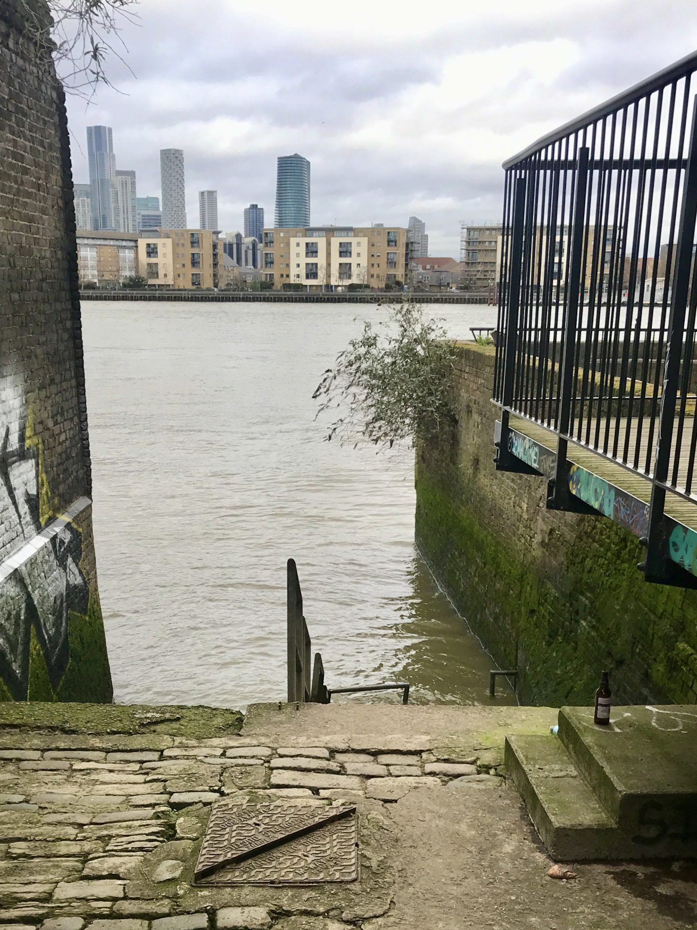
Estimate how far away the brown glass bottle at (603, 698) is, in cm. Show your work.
Opposite edges: (605, 670), (602, 725)
True size ≈ 28.9 cm
Size in pixels = √((605 − 602)² + (725 − 670)²) = 55 px
Focal length ≈ 800 px
Distance = focal length × true size ÷ size in pixels = 800 × 28.9 ÷ 55 = 420.4 cm
